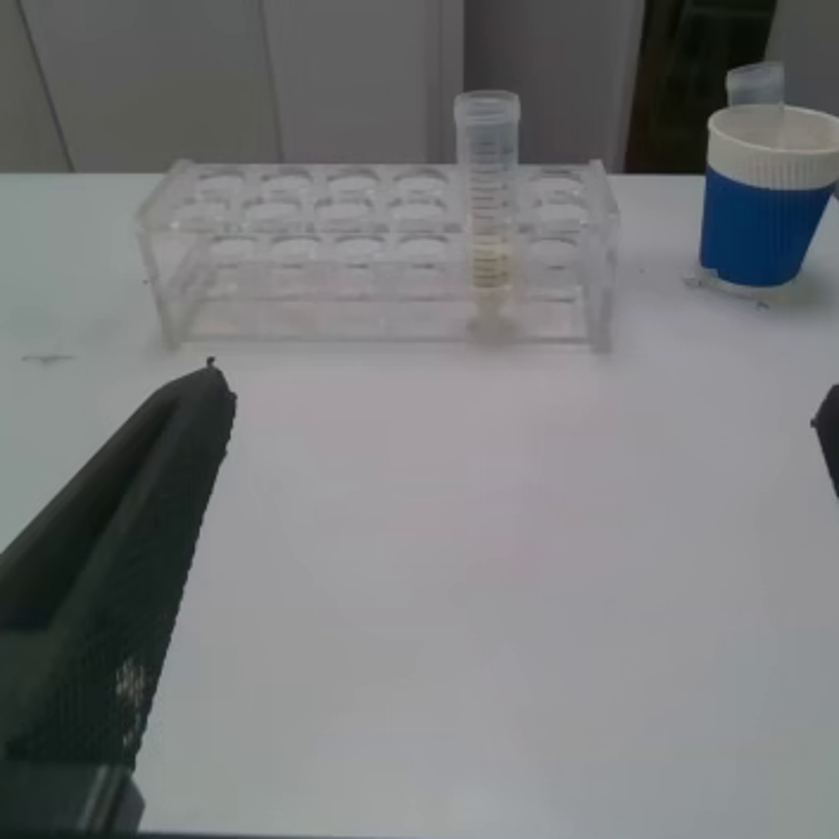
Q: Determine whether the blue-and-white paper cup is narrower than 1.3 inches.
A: Nope
